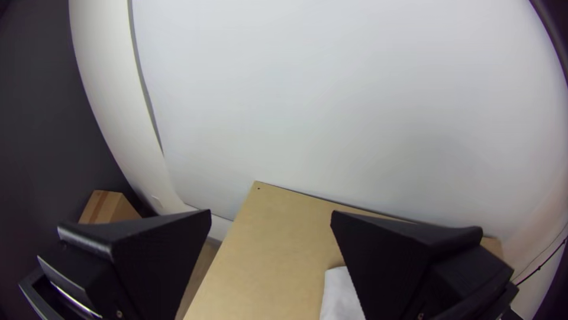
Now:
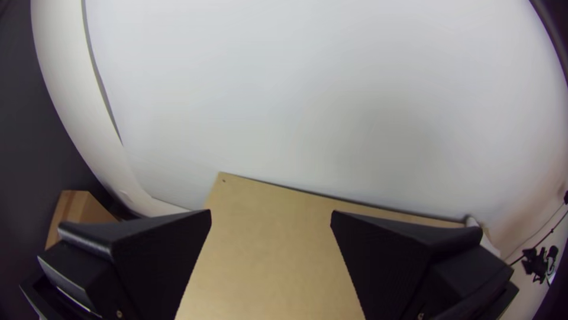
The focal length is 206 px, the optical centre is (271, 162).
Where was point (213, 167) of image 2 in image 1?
[248, 175]
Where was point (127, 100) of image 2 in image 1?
[173, 111]
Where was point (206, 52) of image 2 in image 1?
[251, 75]
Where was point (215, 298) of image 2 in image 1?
[244, 290]
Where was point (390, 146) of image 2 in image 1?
[406, 160]
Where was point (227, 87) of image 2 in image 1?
[269, 106]
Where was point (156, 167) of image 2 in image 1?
[194, 174]
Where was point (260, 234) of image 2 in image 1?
[290, 236]
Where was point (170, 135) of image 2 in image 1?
[213, 145]
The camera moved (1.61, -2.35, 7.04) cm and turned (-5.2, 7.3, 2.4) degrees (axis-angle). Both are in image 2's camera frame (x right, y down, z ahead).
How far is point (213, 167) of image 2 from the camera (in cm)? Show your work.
Same point in image 1: (248, 175)
Lens distortion: small
Without the rotation = (248, 175) rotated by (5.2, -7.3, -2.4) degrees = (221, 158)
Disparity in y = 158 - 167 = -9 px, too small to triangulate
Estimated depth ≈ 57.5 cm
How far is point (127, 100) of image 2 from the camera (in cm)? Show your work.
Same point in image 1: (173, 111)
Lens distortion: too large to triangulate
Estimated depth ≈ 44.3 cm
